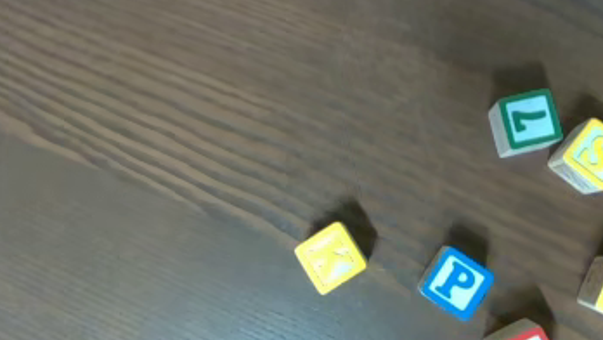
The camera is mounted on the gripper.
A point one quarter of the way from the yellow-faced cube at <331, 259> toward the block at <590, 160> lies on which side of the yellow-faced cube at <331, 259>, right or left? -> right
Suppose the block at <590, 160> was accidentally set down in the yellow-faced cube at <331, 259>'s spot. To return it, should it go right or left in this view? -> right
